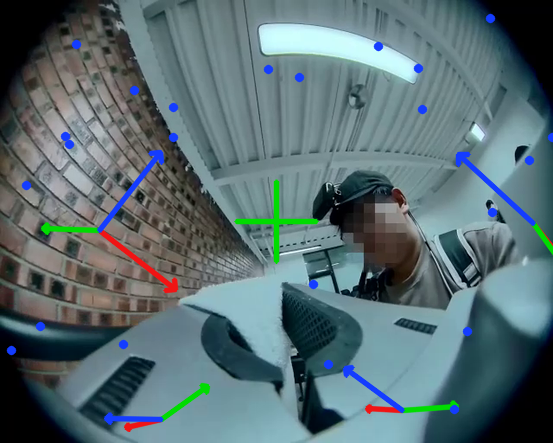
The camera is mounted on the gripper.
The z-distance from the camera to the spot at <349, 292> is 3.3 m.
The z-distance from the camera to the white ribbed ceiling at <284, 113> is 1.0 m.
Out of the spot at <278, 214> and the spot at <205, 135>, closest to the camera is the spot at <205, 135>.
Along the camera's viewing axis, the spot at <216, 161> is 1.4 m out.
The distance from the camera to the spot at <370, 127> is 1.2 m.
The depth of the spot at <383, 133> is 1.2 m.
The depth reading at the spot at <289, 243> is 3.7 m.
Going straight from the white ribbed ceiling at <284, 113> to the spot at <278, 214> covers 1.8 m.
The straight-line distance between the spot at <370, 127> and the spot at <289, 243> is 3.2 m.
